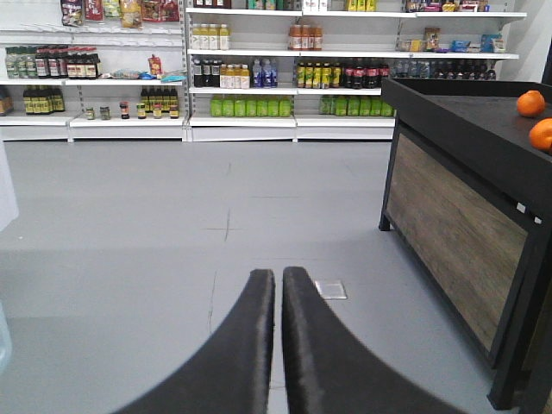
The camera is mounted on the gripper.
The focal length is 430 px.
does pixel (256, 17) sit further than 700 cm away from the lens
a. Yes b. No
b. No
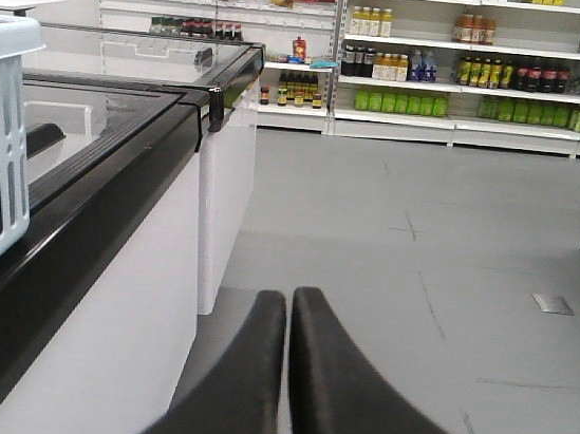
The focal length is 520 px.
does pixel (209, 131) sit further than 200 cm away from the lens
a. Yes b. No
b. No
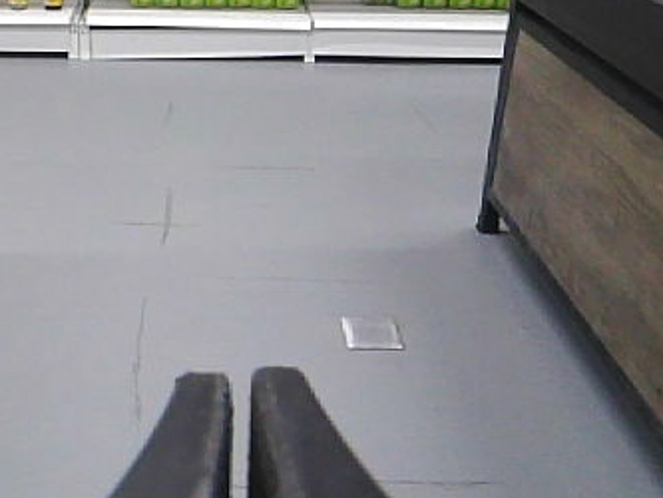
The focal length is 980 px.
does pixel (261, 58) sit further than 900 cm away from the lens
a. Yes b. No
b. No
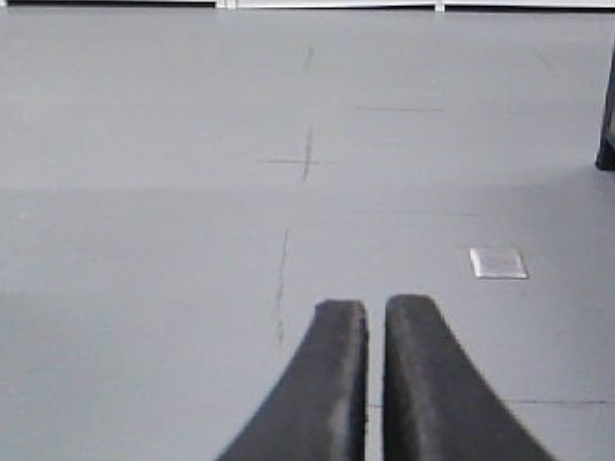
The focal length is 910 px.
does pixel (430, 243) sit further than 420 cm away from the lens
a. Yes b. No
b. No
